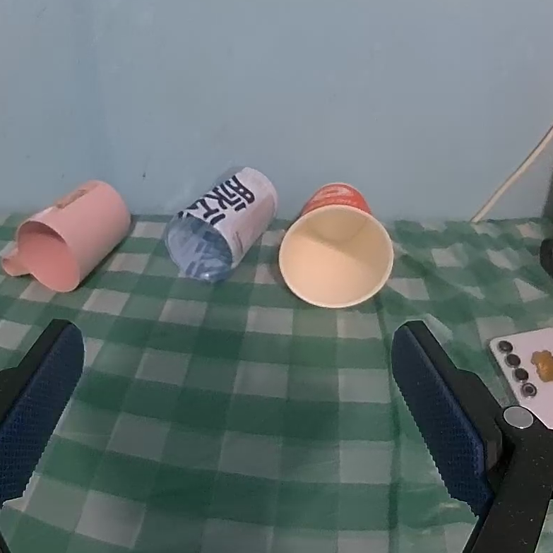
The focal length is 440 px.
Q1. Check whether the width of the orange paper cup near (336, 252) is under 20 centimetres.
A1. yes

